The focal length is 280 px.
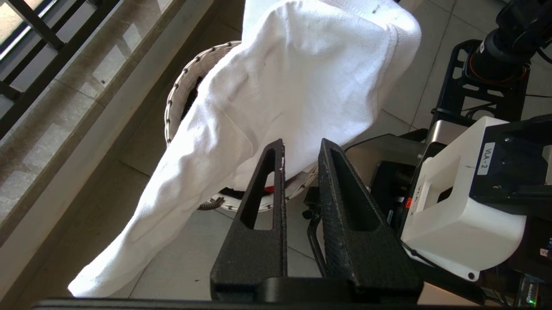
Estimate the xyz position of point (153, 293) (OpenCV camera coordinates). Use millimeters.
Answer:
(-361, 399, 816)

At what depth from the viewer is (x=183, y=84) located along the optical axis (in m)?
0.614

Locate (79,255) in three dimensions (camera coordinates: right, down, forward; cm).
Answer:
(-56.6, 28.0, 79.8)

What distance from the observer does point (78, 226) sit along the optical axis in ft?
2.660

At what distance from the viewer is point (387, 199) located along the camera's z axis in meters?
0.719

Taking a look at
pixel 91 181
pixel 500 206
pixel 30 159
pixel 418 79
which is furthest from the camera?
pixel 418 79

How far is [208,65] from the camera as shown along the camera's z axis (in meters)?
0.651

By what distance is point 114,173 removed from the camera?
0.854 meters

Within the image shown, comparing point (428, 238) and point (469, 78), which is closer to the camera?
point (428, 238)

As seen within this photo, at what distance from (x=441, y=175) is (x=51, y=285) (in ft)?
3.292

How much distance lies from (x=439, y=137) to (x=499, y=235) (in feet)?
0.986

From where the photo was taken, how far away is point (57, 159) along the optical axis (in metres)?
0.586

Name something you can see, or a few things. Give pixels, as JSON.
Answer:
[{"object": "garment", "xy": [302, 85]}]

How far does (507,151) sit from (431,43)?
41.52 inches

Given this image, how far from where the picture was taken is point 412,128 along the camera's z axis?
3.468 ft

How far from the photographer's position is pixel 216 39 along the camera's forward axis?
40.15 inches

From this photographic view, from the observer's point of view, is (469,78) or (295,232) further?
(295,232)

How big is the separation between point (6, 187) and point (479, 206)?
79.4cm
